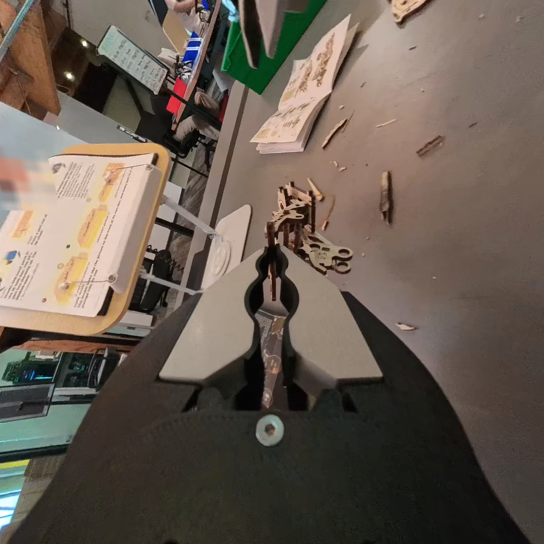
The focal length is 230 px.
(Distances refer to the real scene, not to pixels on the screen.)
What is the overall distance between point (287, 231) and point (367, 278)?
0.098 meters

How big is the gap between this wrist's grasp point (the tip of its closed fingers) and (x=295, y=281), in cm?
5.5

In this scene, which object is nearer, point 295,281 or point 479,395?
point 295,281

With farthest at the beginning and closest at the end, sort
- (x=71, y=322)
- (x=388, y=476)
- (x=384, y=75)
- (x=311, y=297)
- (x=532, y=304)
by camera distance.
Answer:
1. (x=71, y=322)
2. (x=384, y=75)
3. (x=532, y=304)
4. (x=311, y=297)
5. (x=388, y=476)

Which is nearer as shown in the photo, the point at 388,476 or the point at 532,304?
the point at 388,476

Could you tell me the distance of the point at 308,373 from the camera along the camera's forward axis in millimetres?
67

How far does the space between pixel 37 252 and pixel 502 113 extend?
572 mm

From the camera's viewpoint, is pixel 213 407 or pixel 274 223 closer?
pixel 213 407

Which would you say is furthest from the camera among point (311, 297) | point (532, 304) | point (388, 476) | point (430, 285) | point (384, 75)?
point (384, 75)

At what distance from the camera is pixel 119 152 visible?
1.367ft

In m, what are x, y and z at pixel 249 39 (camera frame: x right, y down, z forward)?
(-0.017, -0.178, 0.175)

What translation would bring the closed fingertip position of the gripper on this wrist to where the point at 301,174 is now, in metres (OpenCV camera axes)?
(0.043, -0.129, 0.184)

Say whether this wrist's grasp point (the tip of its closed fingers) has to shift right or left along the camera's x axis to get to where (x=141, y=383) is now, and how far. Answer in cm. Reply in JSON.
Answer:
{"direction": "left", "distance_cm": 3.5}

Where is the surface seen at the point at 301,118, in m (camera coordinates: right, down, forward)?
(0.044, -0.229, 0.341)

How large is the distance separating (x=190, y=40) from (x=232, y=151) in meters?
2.597

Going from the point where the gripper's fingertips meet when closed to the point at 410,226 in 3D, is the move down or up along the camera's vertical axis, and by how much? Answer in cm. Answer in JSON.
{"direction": "up", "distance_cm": 2.2}

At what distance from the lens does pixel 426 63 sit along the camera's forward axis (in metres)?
0.218

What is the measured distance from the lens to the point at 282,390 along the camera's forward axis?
223 mm

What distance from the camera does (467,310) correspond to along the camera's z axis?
0.145 m

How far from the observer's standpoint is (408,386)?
61mm

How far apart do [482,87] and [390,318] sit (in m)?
0.189

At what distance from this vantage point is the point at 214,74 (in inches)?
117.28

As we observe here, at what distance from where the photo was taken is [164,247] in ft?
14.861

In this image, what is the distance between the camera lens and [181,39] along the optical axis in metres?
2.175

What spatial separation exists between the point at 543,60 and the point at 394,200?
114 millimetres

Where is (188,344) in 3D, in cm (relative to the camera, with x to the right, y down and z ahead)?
(-2.7, 2.3, 7.3)

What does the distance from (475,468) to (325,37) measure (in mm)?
503
